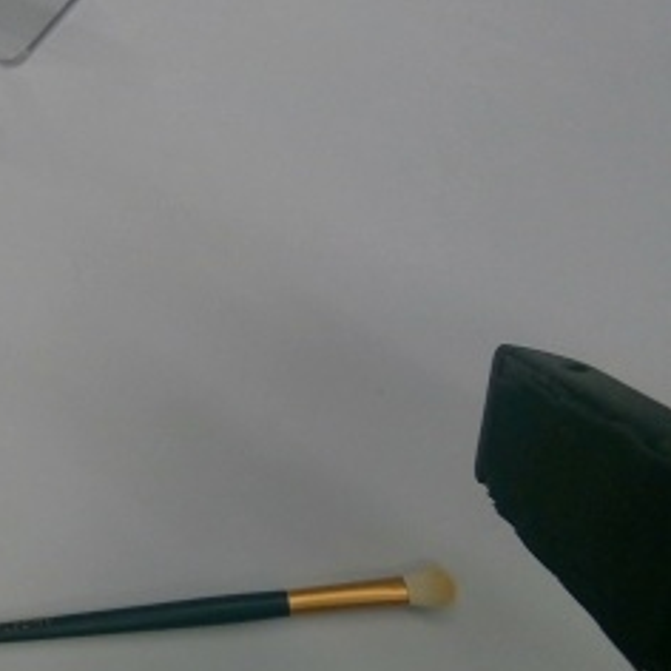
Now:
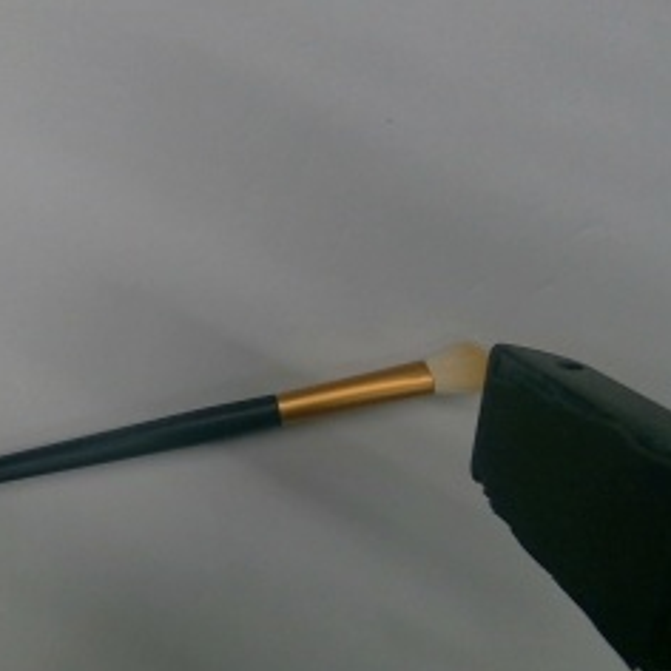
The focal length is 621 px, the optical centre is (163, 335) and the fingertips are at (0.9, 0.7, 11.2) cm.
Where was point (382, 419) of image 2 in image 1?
[368, 621]
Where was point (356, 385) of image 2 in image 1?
[348, 590]
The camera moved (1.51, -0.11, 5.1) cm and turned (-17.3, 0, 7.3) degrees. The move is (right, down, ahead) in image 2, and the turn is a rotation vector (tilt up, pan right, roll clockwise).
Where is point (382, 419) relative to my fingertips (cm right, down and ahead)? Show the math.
Match in image 1: (368, 621)
Lens distortion: small, but the point shifts too little to triangulate reliably
Estimated depth ≈ 14.5 cm
Right of the camera = (x - centre x) · depth / focal length = (382 - 163) · 14.5 / 621 = 5.1 cm
Down from the camera = (y - centre y) · depth / focal length = (419 - 335) · 14.5 / 621 = 2.0 cm
From the fingertips = (right, down, depth) - fingertips = (5.1, 2.0, 14.5) - (0.9, 0.7, 11.2) = (4.2, 1.3, 3.3) cm
Would closing now pinch that exact spot? no
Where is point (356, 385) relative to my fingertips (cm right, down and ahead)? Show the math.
Match in image 1: (348, 590)
Lens distortion: small, but the point shifts too little to triangulate reliably
Estimated depth ≈ 14.2 cm
Right of the camera = (x - centre x) · depth / focal length = (356 - 163) · 14.2 / 621 = 4.4 cm
Down from the camera = (y - centre y) · depth / focal length = (385 - 335) · 14.2 / 621 = 1.1 cm
From the fingertips = (right, down, depth) - fingertips = (4.4, 1.1, 14.2) - (0.9, 0.7, 11.2) = (3.5, 0.4, 3.0) cm
Would closing now pinch that exact spot? no
